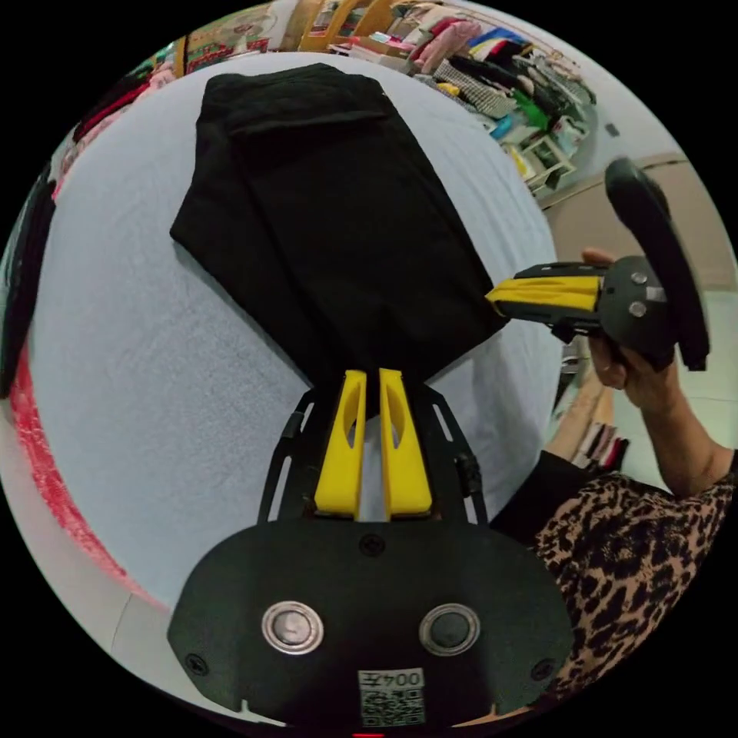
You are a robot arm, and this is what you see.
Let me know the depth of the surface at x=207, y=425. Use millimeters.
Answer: 195 mm.
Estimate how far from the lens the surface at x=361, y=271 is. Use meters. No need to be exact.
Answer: 0.22 m.
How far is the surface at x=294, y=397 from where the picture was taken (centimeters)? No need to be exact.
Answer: 23 cm.
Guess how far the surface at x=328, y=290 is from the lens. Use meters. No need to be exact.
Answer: 0.21 m.
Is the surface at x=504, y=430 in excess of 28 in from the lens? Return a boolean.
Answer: False
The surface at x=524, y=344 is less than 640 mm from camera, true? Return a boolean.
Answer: True
